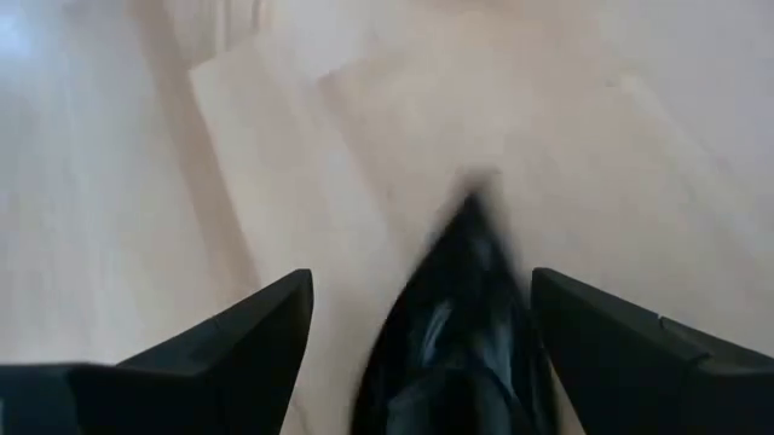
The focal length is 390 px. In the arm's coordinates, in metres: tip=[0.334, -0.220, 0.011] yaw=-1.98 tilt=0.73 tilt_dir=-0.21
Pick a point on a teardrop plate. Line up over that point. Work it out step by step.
Teardrop plate: pixel (454, 326)
Spot straight below the gripper: (430, 297)
Gap right in the image ~ 0.007 m
Gap up in the image ~ -0.009 m
Image right, in the arm's axes = (cos(yaw), sin(yaw)) = (cos(-1.98), sin(-1.98)) = (-0.398, -0.917)
Image up, in the arm's axes = (-sin(yaw), cos(yaw)) = (0.917, -0.398)
Move = gap right * image right + gap up * image up = 0.007 * (-0.398, -0.917) + (-0.009) * (0.917, -0.398) = (-0.011, -0.003) m
Goal = tip + move = (0.334, -0.220) + (-0.011, -0.003) = (0.323, -0.223) m
Distance to move = sqrt((-0.011)**2 + (-0.003)**2) = 0.011 m
Already lined up (within 0.02 m)? 0.011 < 0.02, so yes
